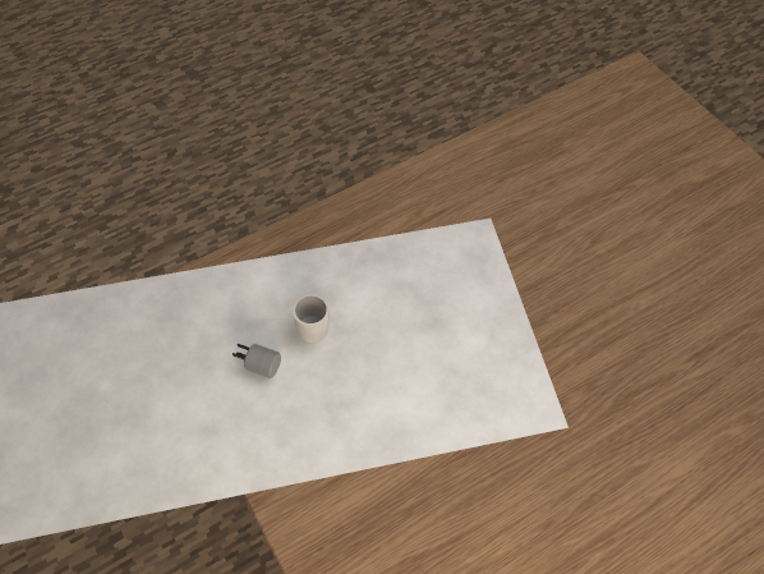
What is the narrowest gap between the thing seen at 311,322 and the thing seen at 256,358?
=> 34 mm
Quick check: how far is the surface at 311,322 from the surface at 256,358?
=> 86 mm
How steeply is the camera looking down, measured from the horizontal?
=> 59 deg
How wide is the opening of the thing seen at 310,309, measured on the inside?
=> 36 mm
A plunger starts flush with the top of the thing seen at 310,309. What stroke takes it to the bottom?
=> 43 mm
